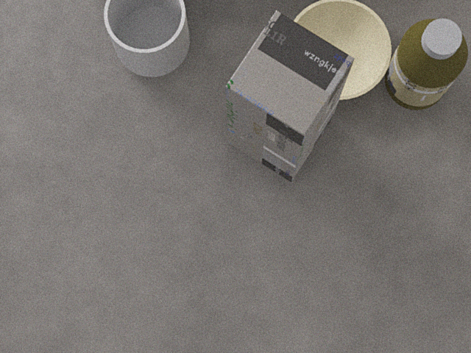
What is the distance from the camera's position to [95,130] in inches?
36.69

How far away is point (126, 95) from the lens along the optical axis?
0.94 m

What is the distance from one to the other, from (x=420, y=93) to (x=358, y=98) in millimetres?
75

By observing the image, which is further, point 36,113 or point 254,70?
point 36,113

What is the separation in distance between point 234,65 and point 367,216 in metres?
0.19

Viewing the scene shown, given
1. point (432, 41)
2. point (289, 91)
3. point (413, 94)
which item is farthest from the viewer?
point (413, 94)

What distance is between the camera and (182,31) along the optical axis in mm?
879

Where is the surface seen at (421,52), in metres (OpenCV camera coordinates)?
(0.151, -0.101, 0.828)

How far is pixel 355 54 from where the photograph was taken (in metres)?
0.94

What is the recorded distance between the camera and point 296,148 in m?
0.78

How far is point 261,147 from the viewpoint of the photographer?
0.86 meters

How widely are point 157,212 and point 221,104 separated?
11.6cm

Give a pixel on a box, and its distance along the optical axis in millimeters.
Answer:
(285,95), 733 millimeters

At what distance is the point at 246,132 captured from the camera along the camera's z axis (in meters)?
0.83

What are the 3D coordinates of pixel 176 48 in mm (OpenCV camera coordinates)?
(-51, -113, 893)

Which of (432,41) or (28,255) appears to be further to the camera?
(28,255)

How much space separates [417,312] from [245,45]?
289mm

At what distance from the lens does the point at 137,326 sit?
0.90 metres
